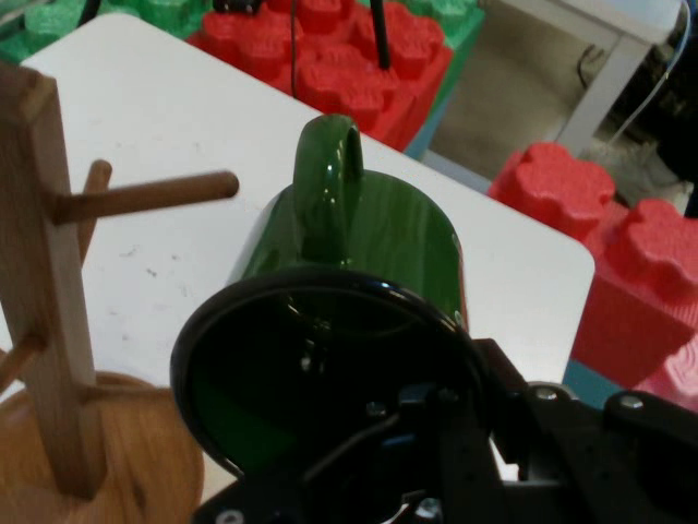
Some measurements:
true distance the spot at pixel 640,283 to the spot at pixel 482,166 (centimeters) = 90
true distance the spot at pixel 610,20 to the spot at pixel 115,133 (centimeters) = 73
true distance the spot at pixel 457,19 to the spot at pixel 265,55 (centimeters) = 36
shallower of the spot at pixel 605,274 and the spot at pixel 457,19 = spot at pixel 605,274
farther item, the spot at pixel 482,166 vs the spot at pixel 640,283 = spot at pixel 482,166
